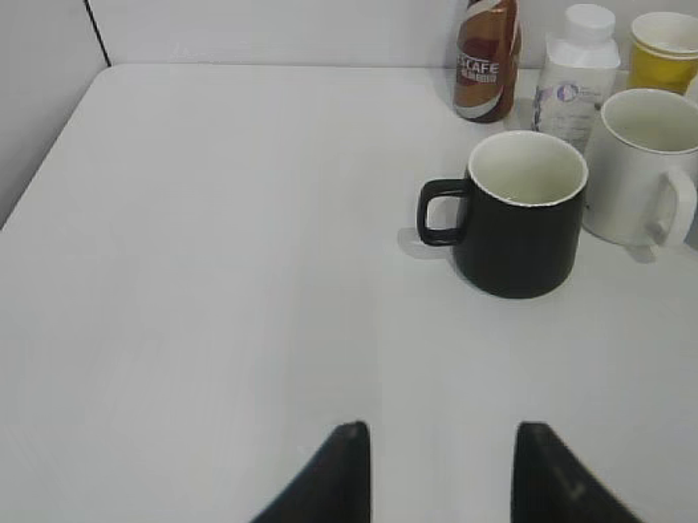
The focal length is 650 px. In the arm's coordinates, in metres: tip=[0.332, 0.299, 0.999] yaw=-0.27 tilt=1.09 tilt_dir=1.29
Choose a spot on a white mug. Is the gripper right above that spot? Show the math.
White mug: pixel (632, 202)
Going straight down, the gripper lands: below the picture
Gap right in the picture ~ 0.152 m
Gap up in the picture ~ 0.311 m
Picture right, in the arm's axes = (cos(yaw), sin(yaw)) = (cos(-0.27), sin(-0.27)) = (0.964, -0.267)
Picture up, in the arm's axes = (-sin(yaw), cos(yaw)) = (0.267, 0.964)
Move = gap right * picture right + gap up * picture up = 0.152 * (0.964, -0.267) + 0.311 * (0.267, 0.964) = (0.230, 0.259) m
Goal = tip + move = (0.332, 0.299) + (0.230, 0.259) = (0.562, 0.558) m
Distance to move = sqrt(0.230**2 + 0.259**2) = 0.346 m
Lined up (within 0.02 m)? 0.346 >= 0.02, so no
